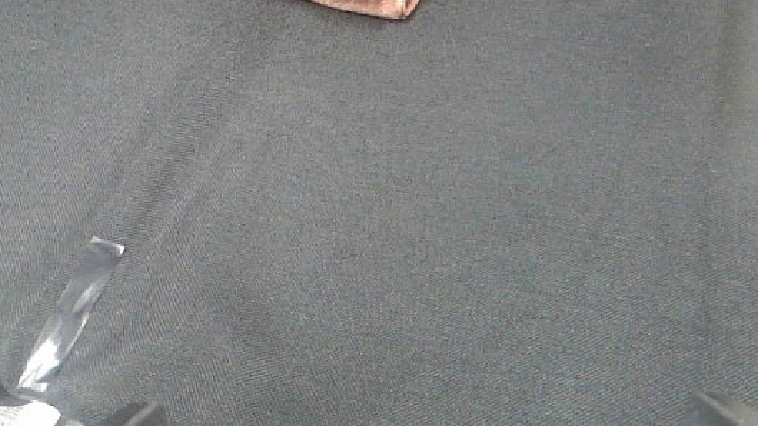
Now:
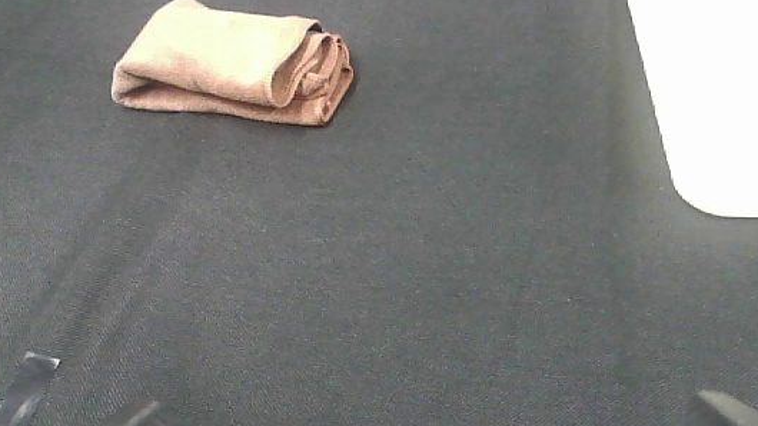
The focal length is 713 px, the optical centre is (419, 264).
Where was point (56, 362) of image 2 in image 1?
[121, 249]
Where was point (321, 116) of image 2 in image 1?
[402, 9]
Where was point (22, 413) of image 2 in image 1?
[86, 297]
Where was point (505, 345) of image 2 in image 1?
[577, 279]
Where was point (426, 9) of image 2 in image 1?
out of view
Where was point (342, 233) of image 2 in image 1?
[415, 142]
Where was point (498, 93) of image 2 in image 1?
out of view
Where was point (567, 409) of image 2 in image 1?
[635, 355]
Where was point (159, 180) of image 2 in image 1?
[230, 67]
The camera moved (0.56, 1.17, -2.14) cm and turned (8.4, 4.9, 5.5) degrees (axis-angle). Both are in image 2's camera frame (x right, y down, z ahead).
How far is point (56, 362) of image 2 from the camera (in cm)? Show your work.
Same point in image 1: (121, 249)
Lens distortion: small
With the camera's turn undone = (121, 249) rotated by (-8.4, -4.9, -5.5) degrees = (48, 389)
Parallax in y = 389 − 362 = 27 px
Pixels from centre = 389 − 264 = 125 px
Depth = (focal length × move down − pixels from centre × move ahead) / parallax = (713 × 1.17 − 125 × (-2.14)) / 27 = (834.21 − (-267.5)) / 27 = 1101.71 / 27 = 40.8 cm
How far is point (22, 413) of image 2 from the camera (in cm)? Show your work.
Same point in image 1: (86, 297)
Lens distortion: small
With the camera's turn undone = (86, 297) rotated by (-8.4, -4.9, -5.5) degrees = (10, 444)
Parallax in y = 444 − 413 = 31 px
Pixels from centre = 444 − 264 = 180 px
Depth = (focal length × move down − pixels from centre × move ahead) / parallax = (713 × 1.17 − 180 × (-2.14)) / 31 = (834.21 − (-385.2)) / 31 = 1219.41 / 31 = 39.3 cm
